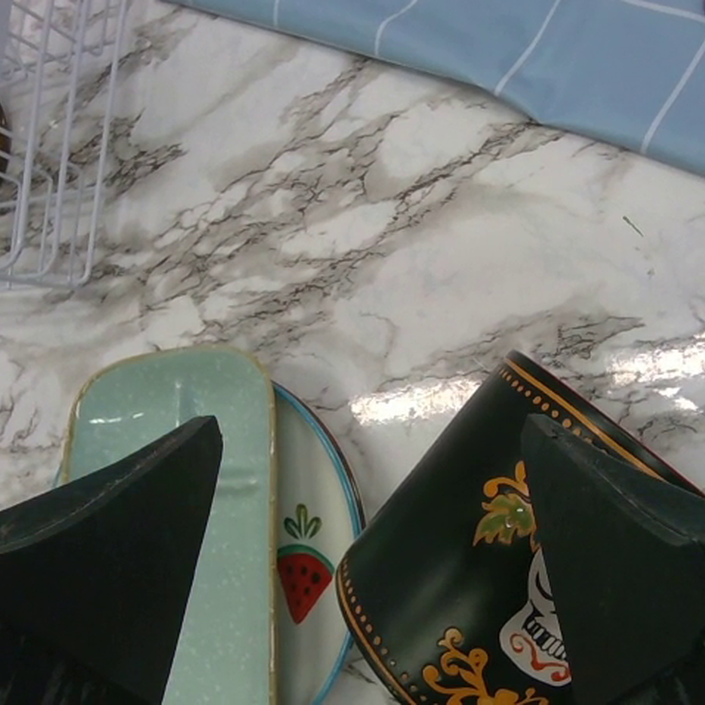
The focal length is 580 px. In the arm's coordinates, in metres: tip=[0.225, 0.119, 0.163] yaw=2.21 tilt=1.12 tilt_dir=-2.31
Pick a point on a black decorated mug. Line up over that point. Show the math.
Black decorated mug: at (444, 588)
Going straight down, the gripper lands at: (439, 445)
Offset right in the picture ≈ 0.005 m
Offset up in the picture ≈ -0.046 m
Picture right, in the arm's axes = (cos(yaw), sin(yaw)) = (cos(2.21), sin(2.21)) = (-0.597, 0.803)
Picture up, in the arm's axes = (-sin(yaw), cos(yaw)) = (-0.803, -0.597)
Move = offset right * picture right + offset up * picture up = 0.005 * (-0.597, 0.803) + (-0.046) * (-0.803, -0.597) = (0.034, 0.031) m
New position = tip + move = (0.225, 0.119) + (0.034, 0.031) = (0.259, 0.150) m
Distance to move = sqrt(0.034^2 + 0.031^2) = 0.046 m
Lined up before moving (within 0.02 m)? 0.046 >= 0.02, so no
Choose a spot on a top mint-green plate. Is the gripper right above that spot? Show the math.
Top mint-green plate: at (141, 397)
Going straight down, the gripper lands at: (439, 445)
Offset right in the picture ≈ -0.183 m
Offset up in the picture ≈ 0.034 m
Picture right, in the arm's axes = (cos(yaw), sin(yaw)) = (cos(2.21), sin(2.21)) = (-0.597, 0.803)
Picture up, in the arm's axes = (-sin(yaw), cos(yaw)) = (-0.803, -0.597)
Move = offset right * picture right + offset up * picture up = -0.183 * (-0.597, 0.803) + 0.034 * (-0.803, -0.597) = (0.082, -0.167) m
New position = tip + move = (0.225, 0.119) + (0.082, -0.167) = (0.307, -0.048) m
Distance to move = sqrt(0.082^2 + (-0.167)^2) = 0.186 m
Lined up (within 0.02 m)? 0.186 >= 0.02, so no
